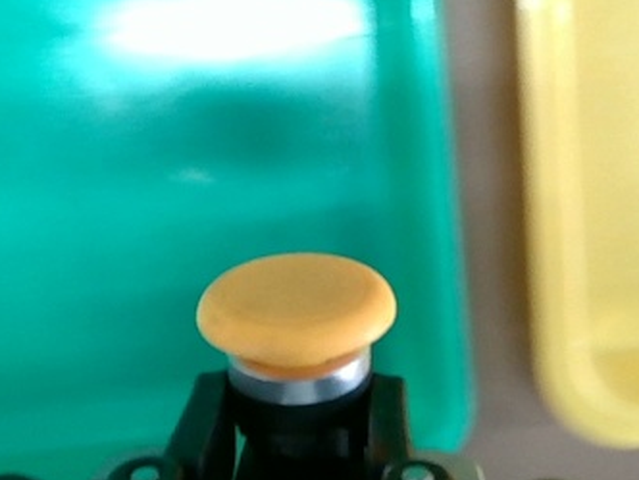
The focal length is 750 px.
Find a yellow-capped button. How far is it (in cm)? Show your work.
Pixel: (295, 317)
Opposite edges: (197, 316), (395, 316)
Span in pixels = 395 − 197 = 198 px
Real span ≈ 3.9 cm
Distance from the camera = focal length × real span / span in pixels = 750 × 3.9 / 198 = 14.8 cm
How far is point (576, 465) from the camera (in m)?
0.288
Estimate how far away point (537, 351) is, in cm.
25.7
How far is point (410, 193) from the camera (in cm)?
25.7
